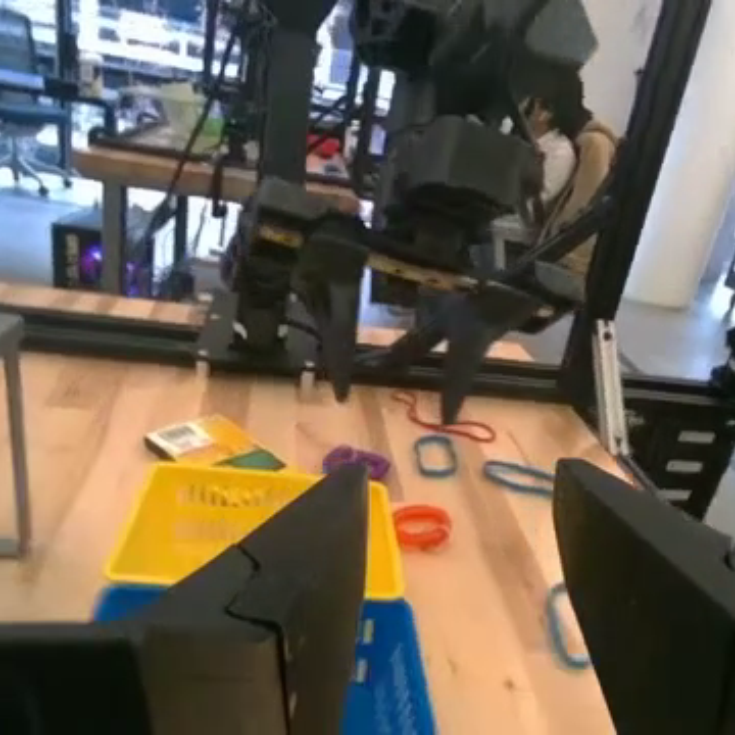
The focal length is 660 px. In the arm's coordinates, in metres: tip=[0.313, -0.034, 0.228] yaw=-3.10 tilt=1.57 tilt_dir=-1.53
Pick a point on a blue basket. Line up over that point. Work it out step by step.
Blue basket: at (388, 703)
Where the gripper would land: below the picture
Offset right in the picture ≈ 0.015 m
Offset up in the picture ≈ 0.153 m
Picture right, in the arm's axes = (cos(yaw), sin(yaw)) = (cos(-3.10), sin(-3.10)) = (-0.999, -0.042)
Picture up, in the arm's axes = (-sin(yaw), cos(yaw)) = (0.042, -0.999)
Move = offset right × picture right + offset up × picture up = 0.015 × (-0.999, -0.042) + 0.153 × (0.042, -0.999) = (-0.009, -0.153) m
New position = tip + move = (0.313, -0.034) + (-0.009, -0.153) = (0.304, -0.187) m
Length of the move = √((-0.009)² + (-0.153)²) = 0.153 m
Already lined up (within 0.02 m)? 0.153 ≥ 0.02, so no
